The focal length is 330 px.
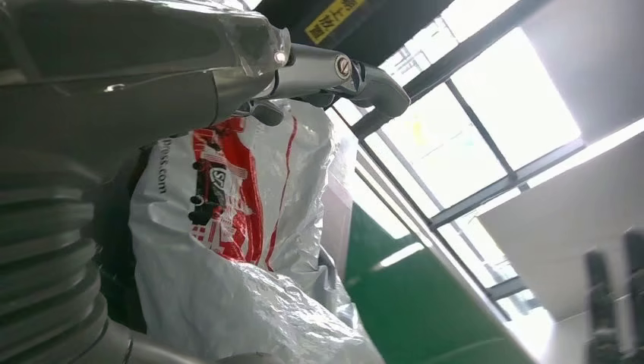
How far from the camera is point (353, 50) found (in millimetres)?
374
